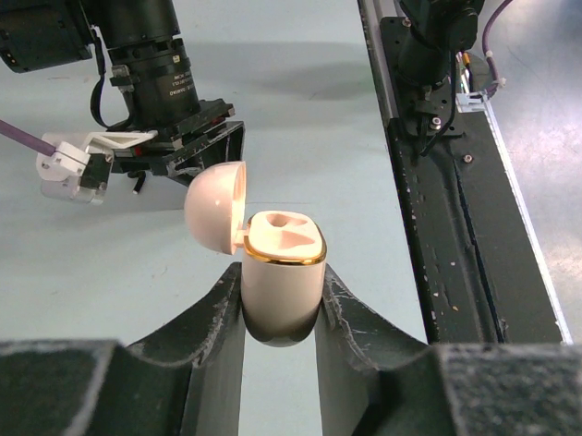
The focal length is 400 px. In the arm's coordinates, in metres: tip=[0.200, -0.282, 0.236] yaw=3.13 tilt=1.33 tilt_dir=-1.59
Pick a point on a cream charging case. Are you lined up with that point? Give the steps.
Cream charging case: at (278, 239)
Going straight down, the gripper lands at: (284, 273)
Offset right in the picture ≈ -0.002 m
Offset up in the picture ≈ -0.006 m (measured parallel to the ground, though from here the point appears above the landing spot)
Picture right, in the arm's axes = (cos(yaw), sin(yaw)) = (cos(3.13), sin(3.13)) = (-1.000, 0.012)
Picture up, in the arm's axes = (-sin(yaw), cos(yaw)) = (-0.012, -1.000)
Move = offset right × picture right + offset up × picture up = -0.002 × (-1.000, 0.012) + (-0.006) × (-0.012, -1.000) = (0.002, 0.006) m
New position = tip + move = (0.200, -0.282) + (0.002, 0.006) = (0.202, -0.276) m
Length of the move = √(0.002² + 0.006²) = 0.006 m
Lined up (within 0.02 m)? 0.006 < 0.02, so yes
